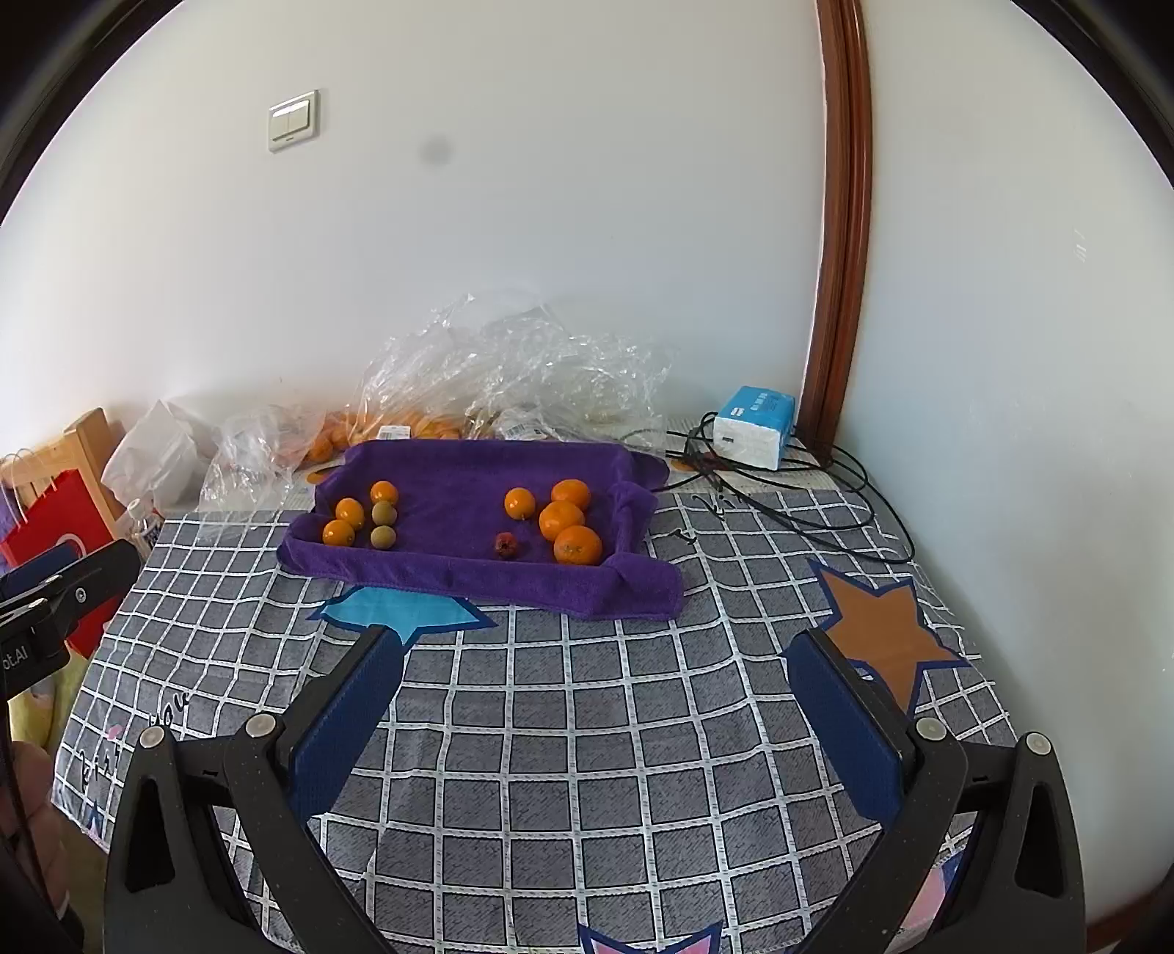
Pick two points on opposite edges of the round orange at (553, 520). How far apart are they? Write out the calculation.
Real size ≈ 4.0 cm
Endpoints: (539, 529), (577, 507)
Size in pixels = √((577 − 539)² + (529 − 507)²) = 44 px
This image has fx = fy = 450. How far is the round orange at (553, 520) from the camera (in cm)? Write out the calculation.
Depth = focal length × real size ÷ size in pixels = 450 × 4.0 ÷ 44 = 40.9 cm
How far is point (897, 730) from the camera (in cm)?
6.2
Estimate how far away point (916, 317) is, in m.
0.428
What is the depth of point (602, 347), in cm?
53.9
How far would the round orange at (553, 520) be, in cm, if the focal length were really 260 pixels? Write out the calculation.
Depth = focal length × real size ÷ size in pixels = 260 × 4.0 ÷ 44 = 23.6 cm
